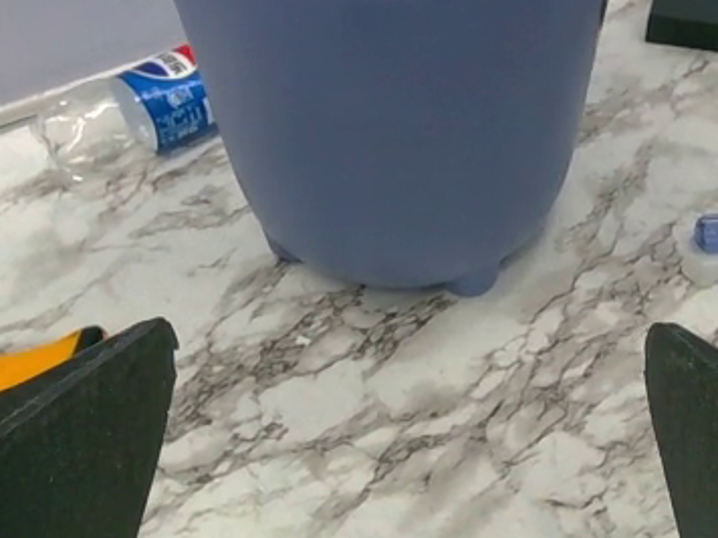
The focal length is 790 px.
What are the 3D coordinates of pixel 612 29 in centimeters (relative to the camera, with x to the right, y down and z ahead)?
(21.1, -20.1, 63.6)

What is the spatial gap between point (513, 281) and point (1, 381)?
28.8 cm

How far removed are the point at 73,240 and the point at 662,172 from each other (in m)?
0.395

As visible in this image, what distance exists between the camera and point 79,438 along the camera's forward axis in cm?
11.6

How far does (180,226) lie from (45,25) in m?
0.230

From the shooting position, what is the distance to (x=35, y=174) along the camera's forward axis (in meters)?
0.591

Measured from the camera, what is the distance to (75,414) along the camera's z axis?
11.5 centimetres

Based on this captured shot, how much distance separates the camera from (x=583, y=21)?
34.5cm

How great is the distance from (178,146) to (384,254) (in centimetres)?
23.6

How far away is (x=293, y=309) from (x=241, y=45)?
18.5 cm

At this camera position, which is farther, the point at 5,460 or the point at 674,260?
the point at 674,260

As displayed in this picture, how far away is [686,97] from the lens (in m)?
0.566

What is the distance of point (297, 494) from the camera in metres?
0.399

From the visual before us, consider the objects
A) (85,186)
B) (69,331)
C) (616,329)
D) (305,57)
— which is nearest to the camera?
(305,57)

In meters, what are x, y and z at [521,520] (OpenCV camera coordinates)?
(0.078, 0.120, 0.374)

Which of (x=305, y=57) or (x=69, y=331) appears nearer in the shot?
(x=305, y=57)

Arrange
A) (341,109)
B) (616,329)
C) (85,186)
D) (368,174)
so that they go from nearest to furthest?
(341,109) → (368,174) → (616,329) → (85,186)

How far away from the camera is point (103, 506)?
0.124 meters

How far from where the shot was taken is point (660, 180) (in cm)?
51.2

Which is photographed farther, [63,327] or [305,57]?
[63,327]

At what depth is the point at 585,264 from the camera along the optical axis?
472 millimetres

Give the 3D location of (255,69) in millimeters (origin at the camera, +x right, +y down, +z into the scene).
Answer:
(-44, -86, 342)

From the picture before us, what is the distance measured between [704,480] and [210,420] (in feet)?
1.148
